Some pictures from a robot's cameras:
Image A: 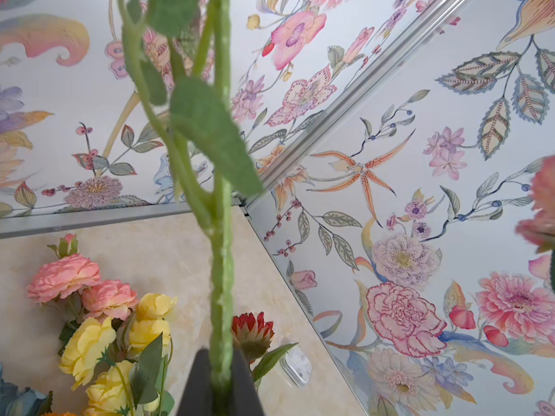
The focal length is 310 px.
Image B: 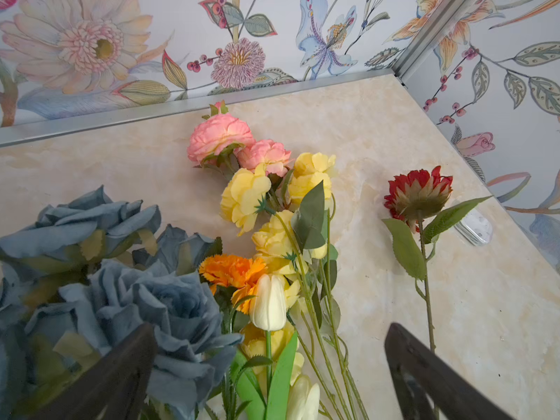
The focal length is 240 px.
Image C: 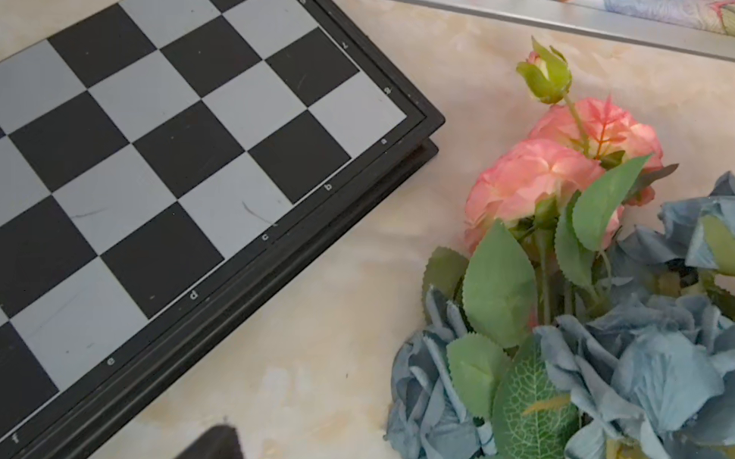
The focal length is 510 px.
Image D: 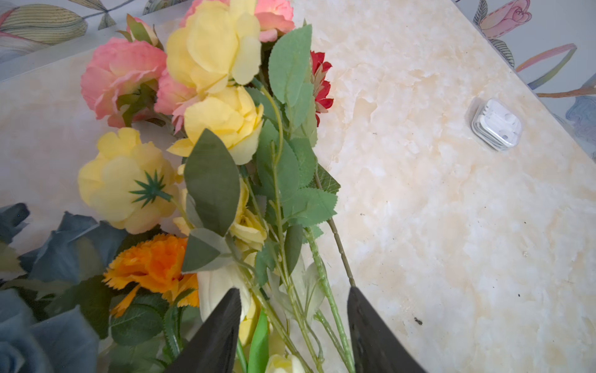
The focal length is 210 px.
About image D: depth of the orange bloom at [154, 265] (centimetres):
12.3
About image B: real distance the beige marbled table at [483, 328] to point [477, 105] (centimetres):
44.4
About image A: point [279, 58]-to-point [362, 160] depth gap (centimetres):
28.3
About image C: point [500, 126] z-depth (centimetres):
30.9
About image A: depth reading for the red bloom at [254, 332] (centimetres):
49.4
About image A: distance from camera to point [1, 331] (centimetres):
29.3
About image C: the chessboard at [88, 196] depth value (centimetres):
26.1
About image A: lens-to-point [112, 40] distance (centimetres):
27.6
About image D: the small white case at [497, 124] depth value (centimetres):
29.0
